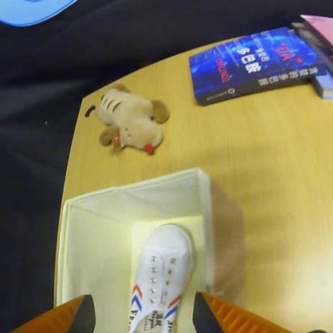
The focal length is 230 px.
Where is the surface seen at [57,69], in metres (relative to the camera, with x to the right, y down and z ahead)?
(-0.351, -0.403, 0.679)

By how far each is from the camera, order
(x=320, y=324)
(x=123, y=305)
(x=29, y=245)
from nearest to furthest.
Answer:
(x=320, y=324) < (x=123, y=305) < (x=29, y=245)

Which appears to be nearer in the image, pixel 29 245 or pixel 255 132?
pixel 255 132

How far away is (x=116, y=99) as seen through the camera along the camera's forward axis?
0.523 meters

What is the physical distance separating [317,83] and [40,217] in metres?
1.048

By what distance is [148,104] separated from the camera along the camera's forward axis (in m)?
0.492

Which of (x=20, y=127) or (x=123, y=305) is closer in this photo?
(x=123, y=305)

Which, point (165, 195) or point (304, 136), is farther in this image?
point (304, 136)

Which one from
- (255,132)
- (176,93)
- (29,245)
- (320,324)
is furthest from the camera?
(29,245)

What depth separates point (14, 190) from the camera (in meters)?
0.808

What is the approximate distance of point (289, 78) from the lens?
358 mm

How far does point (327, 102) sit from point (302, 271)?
33.3cm

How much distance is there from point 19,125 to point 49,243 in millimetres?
600

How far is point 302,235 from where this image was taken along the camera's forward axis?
276 millimetres

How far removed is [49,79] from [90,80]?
0.487 ft

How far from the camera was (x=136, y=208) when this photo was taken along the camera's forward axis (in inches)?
12.43

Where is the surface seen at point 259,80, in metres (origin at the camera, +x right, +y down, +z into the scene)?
(0.170, -0.187, 0.380)

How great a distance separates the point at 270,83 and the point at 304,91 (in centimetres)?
7.3

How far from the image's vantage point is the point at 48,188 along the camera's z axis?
0.938 m

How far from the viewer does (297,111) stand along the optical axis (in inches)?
14.31

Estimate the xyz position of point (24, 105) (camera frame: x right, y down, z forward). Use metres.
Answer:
(-0.550, -0.310, 0.788)

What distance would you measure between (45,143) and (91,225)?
80.5cm

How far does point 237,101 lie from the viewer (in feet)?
1.427
